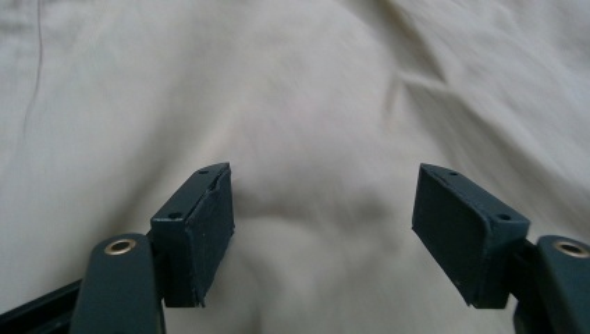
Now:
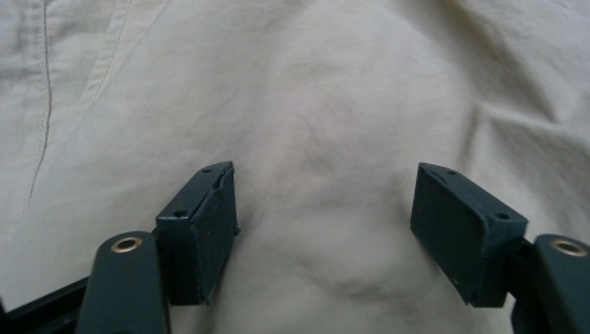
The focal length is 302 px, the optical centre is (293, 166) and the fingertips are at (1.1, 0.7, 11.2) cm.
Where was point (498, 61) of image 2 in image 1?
[412, 41]
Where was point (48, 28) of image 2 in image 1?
out of view
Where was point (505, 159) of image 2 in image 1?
[417, 115]
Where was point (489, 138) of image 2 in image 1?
[404, 98]
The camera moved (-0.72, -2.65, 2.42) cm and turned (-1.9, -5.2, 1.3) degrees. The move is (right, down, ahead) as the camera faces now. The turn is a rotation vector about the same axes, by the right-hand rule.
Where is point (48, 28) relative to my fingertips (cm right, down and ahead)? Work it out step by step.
Same point in image 1: out of view, so can't triangulate
Depth ~ 15.2 cm
Right of the camera ~ -12.5 cm
Down from the camera ~ -7.0 cm
From the fingertips = (right, down, depth) - fingertips = (-12.5, -7.0, 15.2) - (1.1, 0.7, 11.2) = (-13.6, -7.7, 4.0) cm
Between the fingers? no
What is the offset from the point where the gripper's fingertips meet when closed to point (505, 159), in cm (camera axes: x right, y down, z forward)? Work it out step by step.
Same point in image 1: (417, 115)
Lens distortion: small
Corrected for the turn = (417, 115) rotated by (1.9, 5.2, -1.3) degrees = (450, 99)
Disparity in y = 99 - 159 = -60 px
Pixels from centre = 99 - 166 = -67 px
Depth = (focal length * move down - pixels from centre * move ahead) / disparity = (302 * (-2.65) - (-67) * 2.42) / (-60) = (-800.3 - (-162.14)) / (-60) = -638.16 / (-60) = 10.6 cm
Right of the camera = (x - centre x) * depth / focal length = (505 - 293) * 10.6 / 302 = 7.4 cm
Down from the camera = (y - centre y) * depth / focal length = (159 - 166) * 10.6 / 302 = -0.2 cm
From the fingertips = (right, down, depth) - fingertips = (7.4, -0.2, 10.6) - (1.1, 0.7, 11.2) = (6.3, -0.9, -0.6) cm
Between the fingers? no
